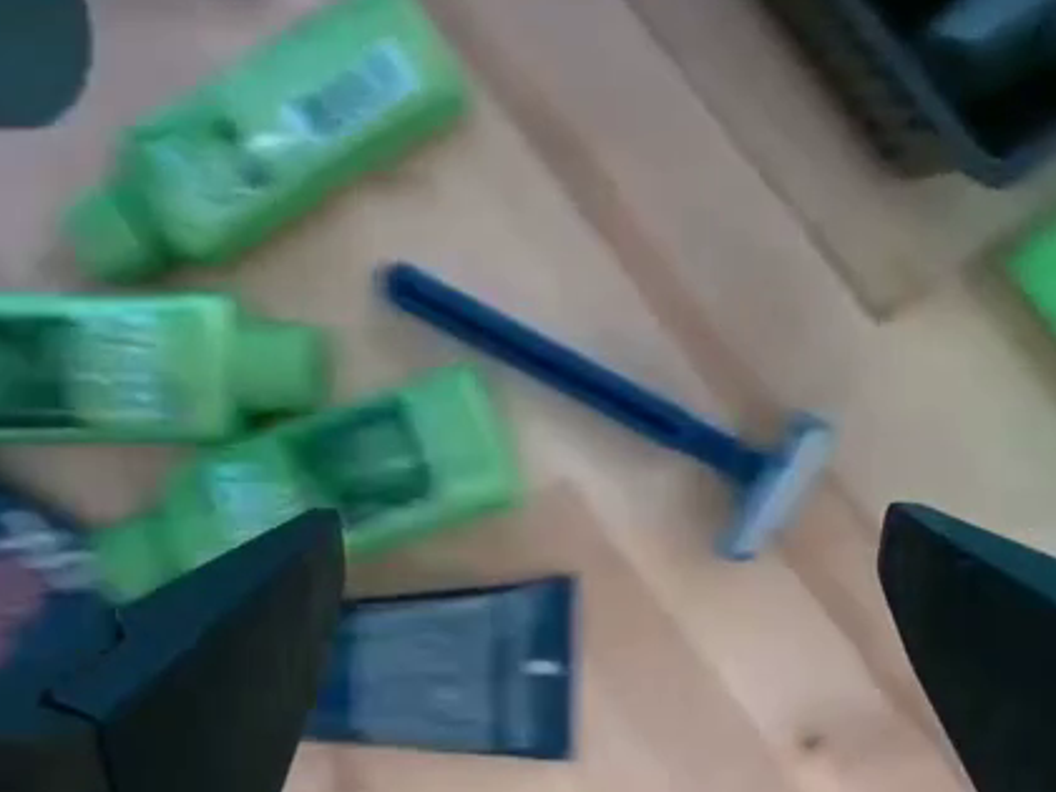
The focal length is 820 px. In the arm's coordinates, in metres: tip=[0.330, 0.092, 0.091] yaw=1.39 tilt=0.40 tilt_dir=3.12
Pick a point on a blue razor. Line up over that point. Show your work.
Blue razor: at (597, 396)
Spot straight below the gripper: (623, 503)
Gap right in the image: about -0.007 m
Gap up in the image: about 0.027 m
Image right, in the arm's axes = (cos(yaw), sin(yaw)) = (cos(1.39), sin(1.39)) = (0.180, 0.984)
Image up, in the arm's axes = (-sin(yaw), cos(yaw)) = (-0.984, 0.180)
Move = gap right * image right + gap up * image up = -0.007 * (0.180, 0.984) + 0.027 * (-0.984, 0.180) = (-0.028, -0.002) m
Goal = tip + move = (0.330, 0.092) + (-0.028, -0.002) = (0.302, 0.090) m
Distance to move = sqrt((-0.028)^2 + (-0.002)^2) = 0.028 m
Lined up already (within 0.02 m)? 0.028 >= 0.02, so no
